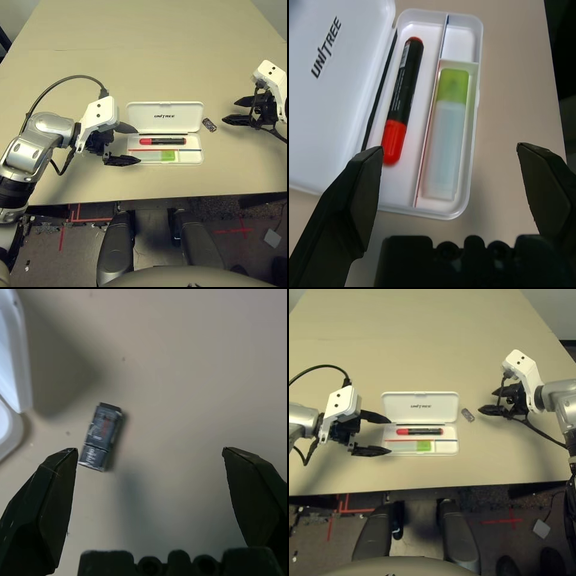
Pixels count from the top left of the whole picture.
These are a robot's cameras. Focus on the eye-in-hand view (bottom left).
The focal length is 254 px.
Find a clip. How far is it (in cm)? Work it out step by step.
Position in the image: (100, 436)
Opposite edges: (93, 469), (112, 405)
Apparent size = sqrt((112 - 93)^2 + (469 - 405)^2) = 67 px
Actual size: about 4.3 cm
Depth = focal length * actual size / apparent size = 254 * 4.3 / 67 = 16.3 cm
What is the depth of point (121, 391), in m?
0.180
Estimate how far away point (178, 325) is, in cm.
18.8
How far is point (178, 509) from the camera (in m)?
0.162
